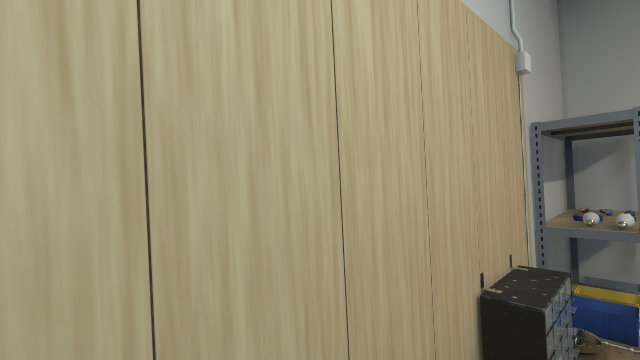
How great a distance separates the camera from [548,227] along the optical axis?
55.62 inches

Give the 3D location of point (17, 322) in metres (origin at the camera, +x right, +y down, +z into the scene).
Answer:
(-0.260, 0.123, 0.257)

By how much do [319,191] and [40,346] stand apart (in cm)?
36.3

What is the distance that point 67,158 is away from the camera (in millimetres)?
283

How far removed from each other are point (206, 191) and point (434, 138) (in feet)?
1.987

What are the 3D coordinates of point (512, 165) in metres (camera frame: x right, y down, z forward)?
(0.776, -0.058, 1.203)

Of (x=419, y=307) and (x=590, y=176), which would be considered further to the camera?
(x=590, y=176)

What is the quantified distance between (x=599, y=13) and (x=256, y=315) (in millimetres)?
2734

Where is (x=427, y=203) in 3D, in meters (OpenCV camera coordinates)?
(0.266, 0.058, 0.737)

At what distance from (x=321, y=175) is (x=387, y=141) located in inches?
8.09

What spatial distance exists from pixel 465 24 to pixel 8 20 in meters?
1.053

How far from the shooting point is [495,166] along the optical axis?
3.508 ft

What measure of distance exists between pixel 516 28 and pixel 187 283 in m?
1.698

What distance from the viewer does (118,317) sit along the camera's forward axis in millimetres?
305

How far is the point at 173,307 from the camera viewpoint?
0.340 metres

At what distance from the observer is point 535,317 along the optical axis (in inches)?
31.39

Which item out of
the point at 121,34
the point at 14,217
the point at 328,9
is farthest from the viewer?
the point at 328,9

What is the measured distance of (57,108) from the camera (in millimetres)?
280

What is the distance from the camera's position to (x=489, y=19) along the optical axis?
1142 mm

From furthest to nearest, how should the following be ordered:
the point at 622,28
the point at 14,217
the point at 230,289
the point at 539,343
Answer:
the point at 622,28, the point at 539,343, the point at 230,289, the point at 14,217

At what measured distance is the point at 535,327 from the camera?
0.798m

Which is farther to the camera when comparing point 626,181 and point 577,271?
point 577,271

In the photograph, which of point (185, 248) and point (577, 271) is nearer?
point (185, 248)
